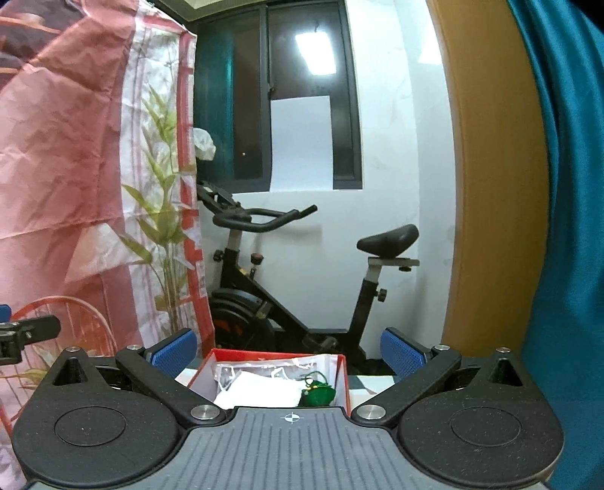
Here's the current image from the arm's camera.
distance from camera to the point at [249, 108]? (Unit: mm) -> The camera is 1480 mm from the point at [249, 108].
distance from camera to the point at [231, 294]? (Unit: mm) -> The camera is 1205 mm from the point at [231, 294].
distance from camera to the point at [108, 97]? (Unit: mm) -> The camera is 540 mm from the point at [108, 97].
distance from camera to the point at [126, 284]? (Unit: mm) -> The camera is 704 mm from the point at [126, 284].
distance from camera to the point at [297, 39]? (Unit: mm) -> The camera is 1278 mm from the point at [297, 39].
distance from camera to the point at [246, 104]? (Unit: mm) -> The camera is 1481 mm from the point at [246, 104].
